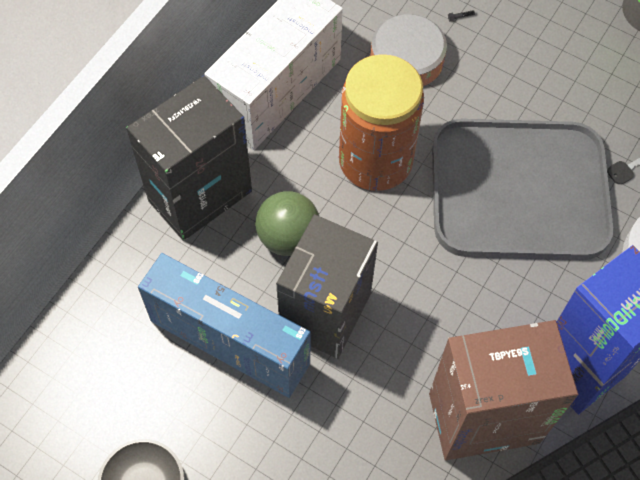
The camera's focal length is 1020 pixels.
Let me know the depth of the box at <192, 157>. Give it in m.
0.963m
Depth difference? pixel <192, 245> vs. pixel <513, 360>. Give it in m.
0.220m
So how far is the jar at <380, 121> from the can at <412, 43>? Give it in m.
0.204m
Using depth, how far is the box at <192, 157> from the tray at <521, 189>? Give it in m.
0.369m
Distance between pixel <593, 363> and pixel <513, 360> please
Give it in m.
0.094m
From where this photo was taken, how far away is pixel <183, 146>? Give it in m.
0.959m
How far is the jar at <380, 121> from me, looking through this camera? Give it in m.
0.987m
